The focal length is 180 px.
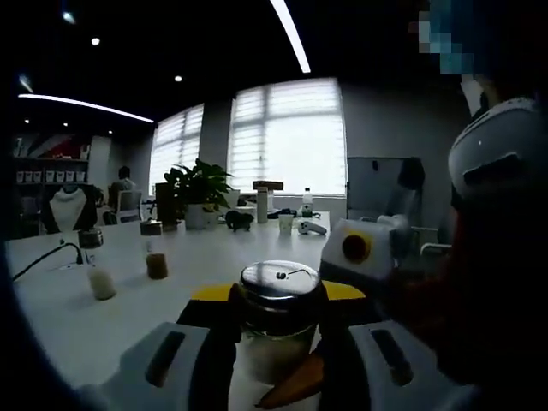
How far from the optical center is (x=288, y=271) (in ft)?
0.318

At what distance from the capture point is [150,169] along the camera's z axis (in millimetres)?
3358

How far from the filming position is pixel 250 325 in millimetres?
79

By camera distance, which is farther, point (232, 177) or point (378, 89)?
point (232, 177)

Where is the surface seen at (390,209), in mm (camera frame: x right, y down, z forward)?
(1208, 55, 1700)

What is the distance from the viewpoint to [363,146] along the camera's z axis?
194.2cm

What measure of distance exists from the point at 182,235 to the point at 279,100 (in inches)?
94.15

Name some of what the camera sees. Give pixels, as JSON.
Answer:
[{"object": "white worktop", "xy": [77, 317]}]

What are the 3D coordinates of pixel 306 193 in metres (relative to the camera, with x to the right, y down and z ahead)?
(0.163, -0.070, 1.117)

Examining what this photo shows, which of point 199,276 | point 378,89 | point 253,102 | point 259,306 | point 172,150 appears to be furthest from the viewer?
point 172,150

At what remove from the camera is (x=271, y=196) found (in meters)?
1.820

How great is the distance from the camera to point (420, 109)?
5.211ft

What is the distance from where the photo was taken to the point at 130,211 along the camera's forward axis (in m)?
1.874

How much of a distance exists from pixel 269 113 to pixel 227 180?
3.930ft

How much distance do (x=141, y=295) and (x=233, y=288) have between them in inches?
11.20

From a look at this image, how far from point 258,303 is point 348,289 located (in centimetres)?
4.8

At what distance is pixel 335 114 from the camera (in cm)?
211.4

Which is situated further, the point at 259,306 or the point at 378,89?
the point at 378,89
